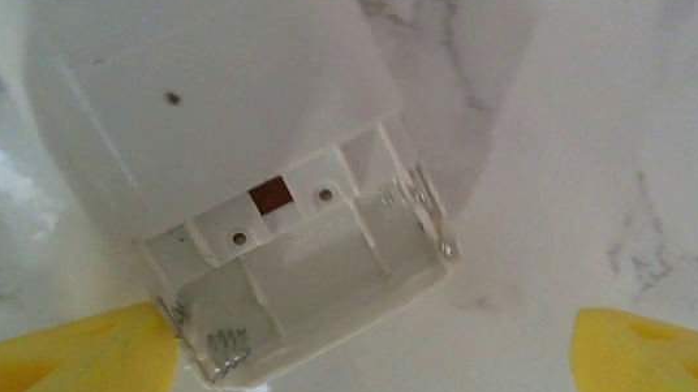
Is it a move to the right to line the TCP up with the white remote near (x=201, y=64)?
no
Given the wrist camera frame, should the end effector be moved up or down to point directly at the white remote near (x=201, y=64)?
up
